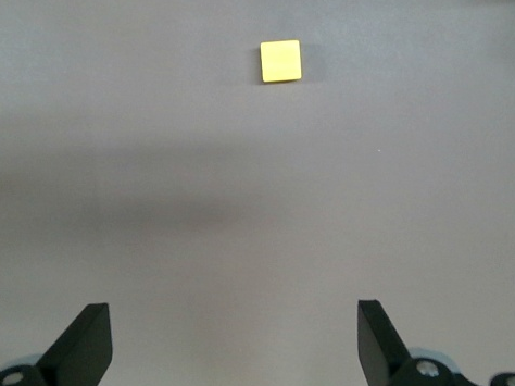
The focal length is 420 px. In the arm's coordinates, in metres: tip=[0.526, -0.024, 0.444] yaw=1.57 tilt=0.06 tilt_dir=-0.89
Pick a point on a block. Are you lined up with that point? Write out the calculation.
Block: pixel (279, 61)
Going straight down, the gripper lands at: (266, 149)
Gap right in the image ≈ 0.019 m
Gap up in the image ≈ 0.120 m
Image right, in the arm's axes = (cos(yaw), sin(yaw)) = (cos(1.57), sin(1.57)) = (0.001, 1.000)
Image up, in the arm's axes = (-sin(yaw), cos(yaw)) = (-1.000, 0.001)
Move = gap right * image right + gap up * image up = 0.019 * (0.001, 1.000) + 0.120 * (-1.000, 0.001) = (-0.120, 0.019) m
Target = tip + move = (0.526, -0.024) + (-0.120, 0.019) = (0.406, -0.005) m
Distance to move = sqrt((-0.120)^2 + 0.019^2) = 0.121 m
Lined up (within 0.02 m)? 0.121 >= 0.02, so no
